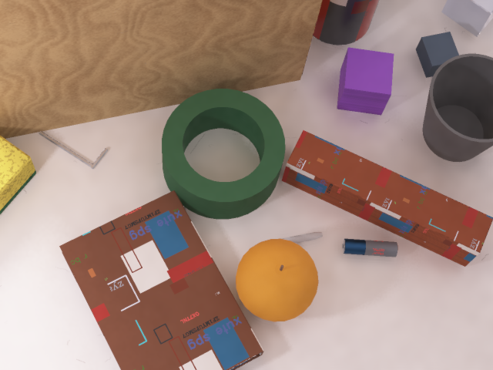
Say how far the spot at pixel [155, 258] is from the block @ [435, 52].
1. 35.3 centimeters 2. 23.6 centimeters 3. 52.9 centimeters
=> 1. 35.3 centimeters
Depth of the spot at pixel [159, 236] from the viewer?
1. 46.7 centimeters 2. 82.0 centimeters
=> 2. 82.0 centimeters
depth from camera for the cup @ [461, 108]
1. 295.9 centimeters 2. 533.8 centimeters 3. 90.9 centimeters 4. 164.0 centimeters
=> 3. 90.9 centimeters
